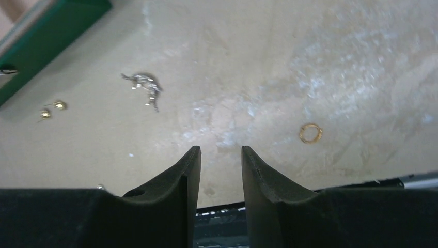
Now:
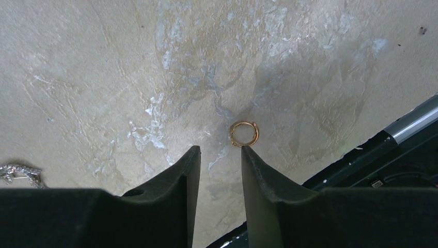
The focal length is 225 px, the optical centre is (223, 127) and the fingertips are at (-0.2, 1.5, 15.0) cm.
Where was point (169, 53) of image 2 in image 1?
[298, 60]
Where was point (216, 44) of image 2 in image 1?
[330, 68]
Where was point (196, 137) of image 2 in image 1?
[278, 120]
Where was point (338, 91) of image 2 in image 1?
[385, 135]
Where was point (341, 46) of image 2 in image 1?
[403, 108]
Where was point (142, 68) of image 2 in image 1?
[275, 59]
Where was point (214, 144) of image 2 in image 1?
[286, 130]
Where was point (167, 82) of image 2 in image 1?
[285, 76]
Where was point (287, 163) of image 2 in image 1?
[325, 168]
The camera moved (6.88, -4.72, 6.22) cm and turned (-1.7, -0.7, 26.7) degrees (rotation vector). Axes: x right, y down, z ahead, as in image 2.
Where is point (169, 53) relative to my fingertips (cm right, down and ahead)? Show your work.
Same point in image 1: (298, 60)
Lens distortion: small
With the camera's turn undone = (298, 60) rotated by (1.7, 0.7, -26.7) degrees = (262, 25)
Disparity in x = 262 - 169 = 93 px
Pixels from centre = 262 - 223 = 39 px
Depth = (focal length * move right - pixels from centre * move ahead) / disparity = (225 * 6.88 - 39 * 6.22) / 93 = (1548 - 242.58) / 93 = 1305.42 / 93 = 14.0 cm
Right of the camera = (x - centre x) * depth / focal length = (169 - 223) * 14.0 / 225 = -3.4 cm
Down from the camera = (y - centre y) * depth / focal length = (53 - 127) * 14.0 / 225 = -4.6 cm
Offset = (right, down, depth) - fingertips = (-3.4, -4.6, 14.0) - (-0.2, 1.5, 15.0) = (-3.2, -6.1, -1.0) cm
Would the fingertips close on that exact spot? no
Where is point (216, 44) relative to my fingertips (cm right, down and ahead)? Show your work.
Same point in image 1: (330, 68)
Lens distortion: small
With the camera's turn undone = (330, 68) rotated by (1.7, 0.7, -26.7) degrees = (294, 17)
Disparity in x = 294 - 216 = 78 px
Pixels from centre = 294 - 223 = 71 px
Depth = (focal length * move right - pixels from centre * move ahead) / disparity = (225 * 6.88 - 71 * 6.22) / 78 = (1548 - 441.62) / 78 = 1106.38 / 78 = 14.2 cm
Right of the camera = (x - centre x) * depth / focal length = (216 - 223) * 14.2 / 225 = -0.4 cm
Down from the camera = (y - centre y) * depth / focal length = (44 - 127) * 14.2 / 225 = -5.2 cm
Offset = (right, down, depth) - fingertips = (-0.4, -5.2, 14.2) - (-0.2, 1.5, 15.0) = (-0.2, -6.7, -0.8) cm
Would the fingertips close on that exact spot? no
